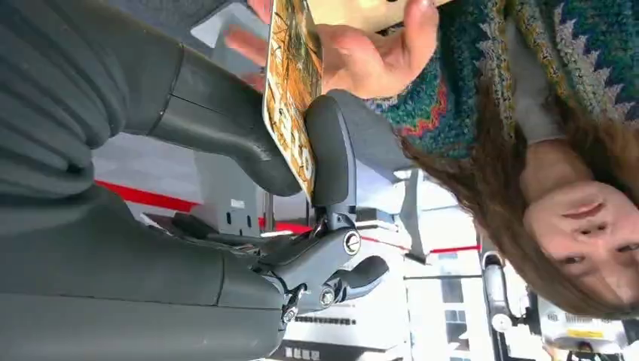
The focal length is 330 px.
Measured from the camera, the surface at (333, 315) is 231.2 inches away.
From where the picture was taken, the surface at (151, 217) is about 46.2 inches away.
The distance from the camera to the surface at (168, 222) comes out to 46.1 inches.
